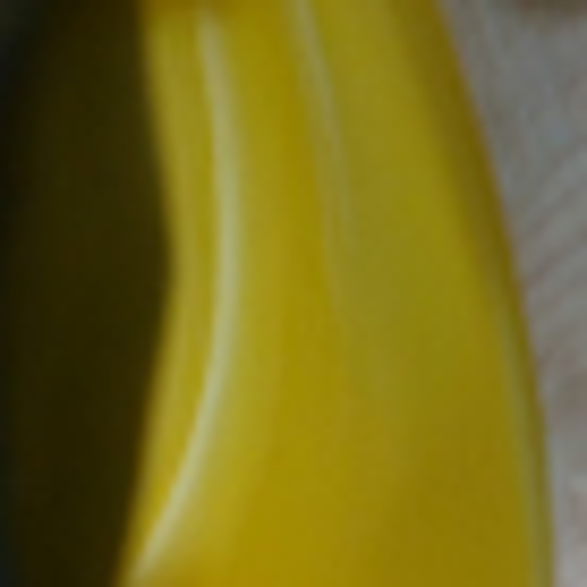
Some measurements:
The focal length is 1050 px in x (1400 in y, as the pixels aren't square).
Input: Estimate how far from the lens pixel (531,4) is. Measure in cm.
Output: 8.5
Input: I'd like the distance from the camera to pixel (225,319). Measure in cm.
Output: 8.8
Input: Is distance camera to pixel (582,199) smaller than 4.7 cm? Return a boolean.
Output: false
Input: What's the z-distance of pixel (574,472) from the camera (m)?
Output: 0.104
